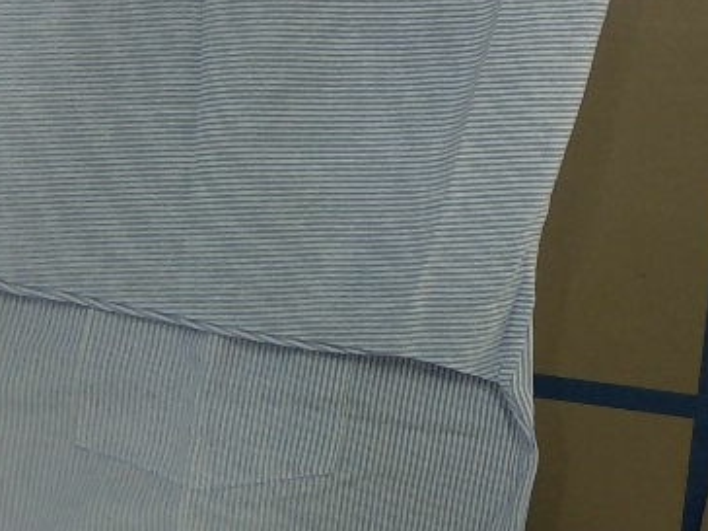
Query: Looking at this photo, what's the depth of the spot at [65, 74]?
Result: ~39.1 centimeters
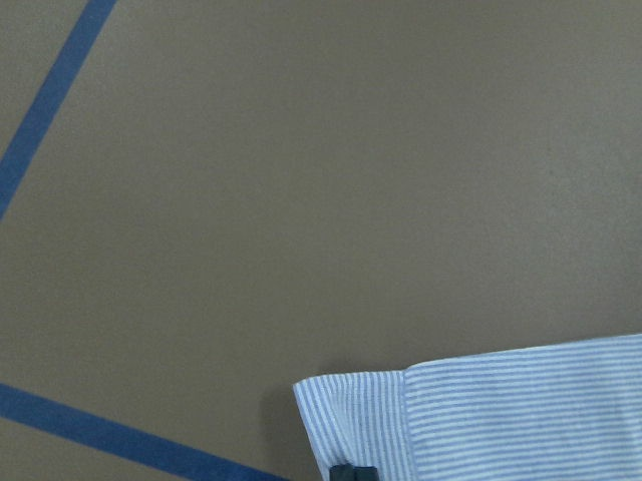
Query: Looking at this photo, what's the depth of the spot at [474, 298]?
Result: ~19.1 centimeters
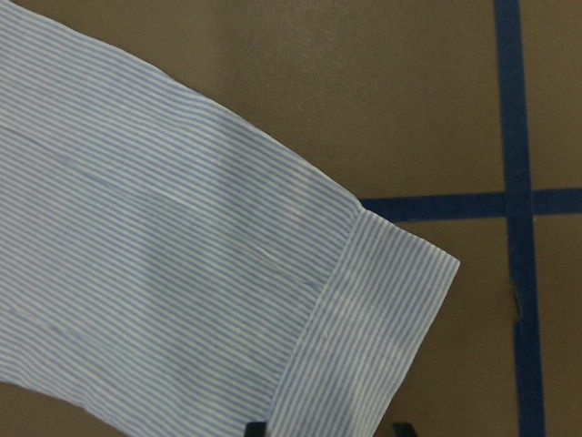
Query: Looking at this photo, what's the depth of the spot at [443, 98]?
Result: ~16.8 centimeters
